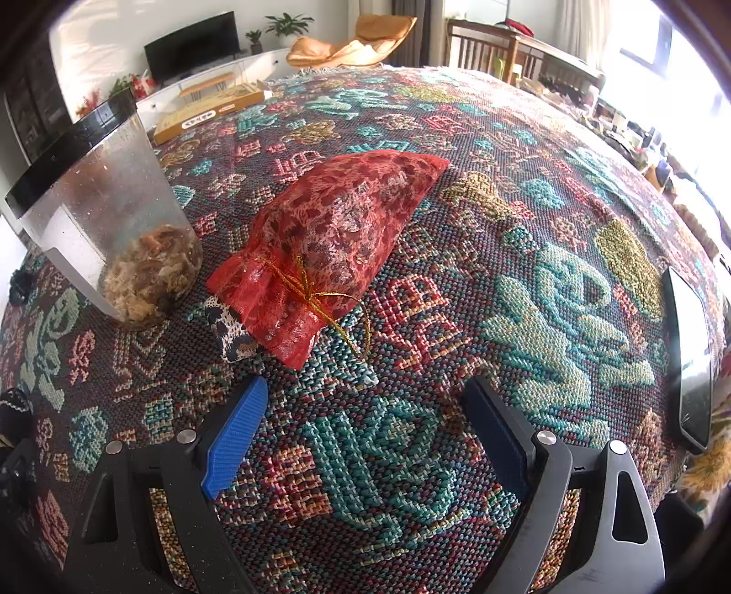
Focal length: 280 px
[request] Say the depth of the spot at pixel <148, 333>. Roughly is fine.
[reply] 13 cm or so.
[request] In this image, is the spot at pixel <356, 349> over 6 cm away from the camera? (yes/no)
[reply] Yes.
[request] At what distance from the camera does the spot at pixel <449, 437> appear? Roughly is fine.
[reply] I'd estimate 10 cm.
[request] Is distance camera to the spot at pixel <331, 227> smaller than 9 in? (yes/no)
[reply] Yes.
